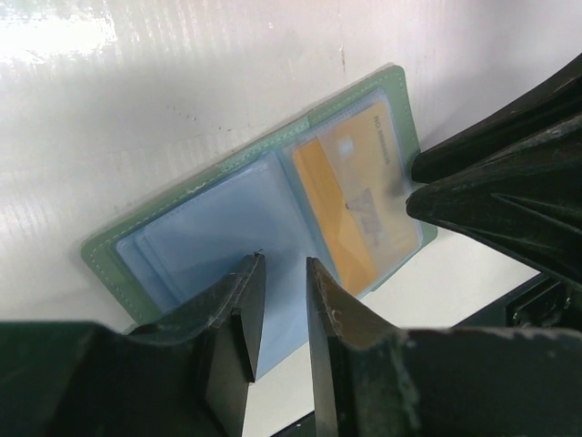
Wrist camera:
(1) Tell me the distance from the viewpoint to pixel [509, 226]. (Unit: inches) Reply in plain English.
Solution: Looking through the camera, pixel [509, 226] is about 5.9 in away.
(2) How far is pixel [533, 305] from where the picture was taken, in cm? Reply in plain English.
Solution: From the viewpoint of this photo, pixel [533, 305] is 31.4 cm away.
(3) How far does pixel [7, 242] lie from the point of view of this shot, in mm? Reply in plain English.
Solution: Relative to the camera, pixel [7, 242] sits at a depth of 114 mm.
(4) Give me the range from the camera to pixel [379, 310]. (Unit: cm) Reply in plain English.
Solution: The z-distance from the camera to pixel [379, 310] is 21.8 cm.
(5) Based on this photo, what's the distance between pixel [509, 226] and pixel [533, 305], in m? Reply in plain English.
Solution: From pixel [509, 226] to pixel [533, 305] it is 0.215 m.
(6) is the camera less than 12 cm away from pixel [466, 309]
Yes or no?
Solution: No
